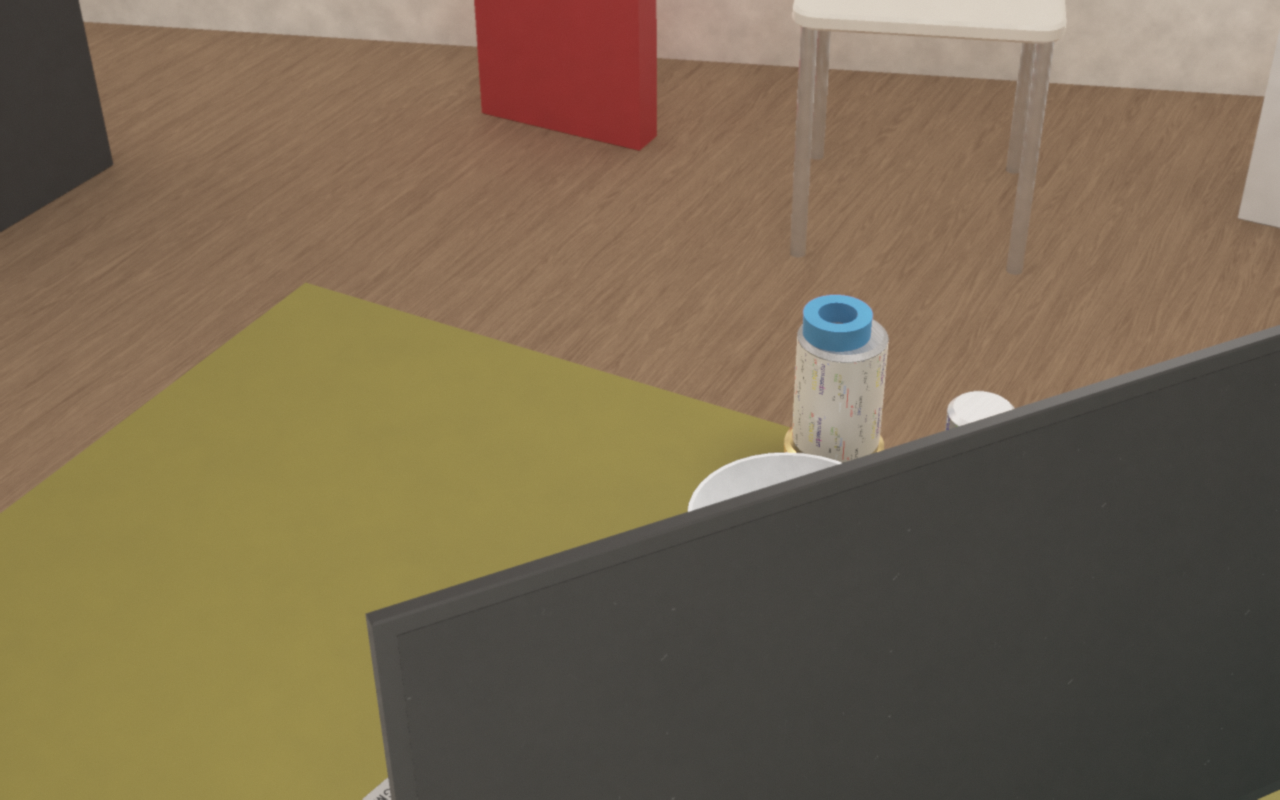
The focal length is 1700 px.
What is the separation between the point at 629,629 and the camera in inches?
27.38

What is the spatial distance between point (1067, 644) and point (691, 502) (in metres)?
0.53

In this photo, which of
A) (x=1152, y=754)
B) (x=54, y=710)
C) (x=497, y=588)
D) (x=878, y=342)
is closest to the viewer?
(x=497, y=588)

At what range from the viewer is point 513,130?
344.0 centimetres

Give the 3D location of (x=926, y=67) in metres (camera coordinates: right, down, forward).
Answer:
(0.612, -0.710, 3.627)

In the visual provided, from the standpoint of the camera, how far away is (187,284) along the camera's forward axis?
296.5 cm

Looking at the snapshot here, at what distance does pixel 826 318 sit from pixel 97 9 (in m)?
2.98

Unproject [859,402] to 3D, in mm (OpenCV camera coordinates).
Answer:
(179, 2, 1382)

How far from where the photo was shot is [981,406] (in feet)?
4.32

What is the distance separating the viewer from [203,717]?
1.24m

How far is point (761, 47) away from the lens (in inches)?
144.33

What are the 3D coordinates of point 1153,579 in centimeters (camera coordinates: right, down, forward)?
(25.6, 8.9, 84.5)

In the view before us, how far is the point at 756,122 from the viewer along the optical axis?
345.9cm

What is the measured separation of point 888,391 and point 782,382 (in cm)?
16.8

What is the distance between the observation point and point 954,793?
86.8cm

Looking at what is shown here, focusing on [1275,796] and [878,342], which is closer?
[1275,796]

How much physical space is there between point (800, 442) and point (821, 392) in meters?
0.06

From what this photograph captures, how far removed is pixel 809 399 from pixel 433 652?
0.78 meters

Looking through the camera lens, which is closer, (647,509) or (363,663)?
(363,663)

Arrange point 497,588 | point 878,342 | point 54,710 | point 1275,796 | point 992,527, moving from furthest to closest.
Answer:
point 878,342 > point 54,710 > point 1275,796 > point 992,527 > point 497,588

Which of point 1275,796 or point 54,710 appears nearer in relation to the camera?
point 1275,796

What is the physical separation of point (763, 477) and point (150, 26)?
2.92m

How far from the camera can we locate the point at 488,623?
2.160 ft
